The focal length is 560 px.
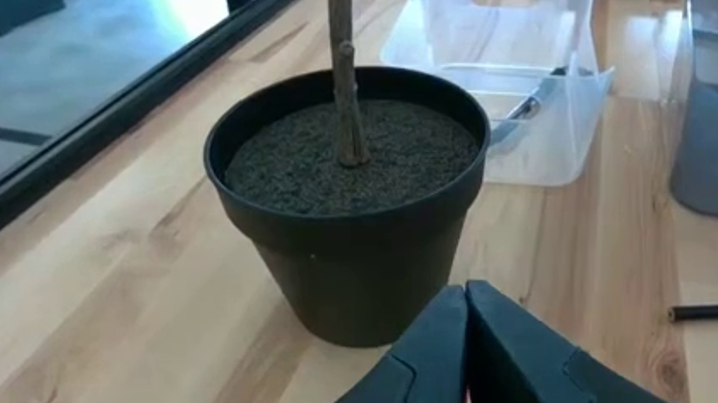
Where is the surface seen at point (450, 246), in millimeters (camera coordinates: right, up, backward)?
(41, -20, -244)

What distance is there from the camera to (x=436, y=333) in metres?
0.080

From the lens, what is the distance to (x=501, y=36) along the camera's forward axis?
1.672 feet

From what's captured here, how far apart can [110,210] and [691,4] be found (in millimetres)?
431

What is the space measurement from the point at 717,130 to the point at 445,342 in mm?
298

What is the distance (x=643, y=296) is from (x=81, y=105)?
7.618ft

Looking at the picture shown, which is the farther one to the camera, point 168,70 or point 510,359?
point 168,70

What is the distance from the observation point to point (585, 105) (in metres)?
0.319

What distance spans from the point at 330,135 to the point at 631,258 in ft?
0.605

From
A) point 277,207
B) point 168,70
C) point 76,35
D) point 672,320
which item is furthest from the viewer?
point 76,35

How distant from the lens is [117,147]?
0.443 m

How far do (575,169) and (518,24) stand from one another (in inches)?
8.11

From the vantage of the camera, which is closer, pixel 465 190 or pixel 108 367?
pixel 465 190

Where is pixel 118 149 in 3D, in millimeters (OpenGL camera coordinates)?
(-183, 40, -442)

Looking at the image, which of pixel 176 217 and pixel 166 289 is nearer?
pixel 166 289

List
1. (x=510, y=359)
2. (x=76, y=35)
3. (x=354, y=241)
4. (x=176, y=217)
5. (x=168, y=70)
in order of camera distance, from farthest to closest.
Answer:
(x=76, y=35) > (x=168, y=70) > (x=176, y=217) > (x=354, y=241) > (x=510, y=359)

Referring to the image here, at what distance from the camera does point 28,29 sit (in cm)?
293.5

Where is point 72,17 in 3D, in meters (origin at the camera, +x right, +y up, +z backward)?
(-1.486, 0.959, -3.034)

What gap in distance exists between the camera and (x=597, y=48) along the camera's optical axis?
1.709 ft

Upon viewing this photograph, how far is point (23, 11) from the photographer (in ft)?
9.668

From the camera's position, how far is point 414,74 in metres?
0.282

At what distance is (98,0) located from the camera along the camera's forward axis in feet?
10.546

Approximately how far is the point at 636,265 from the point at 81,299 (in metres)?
0.311
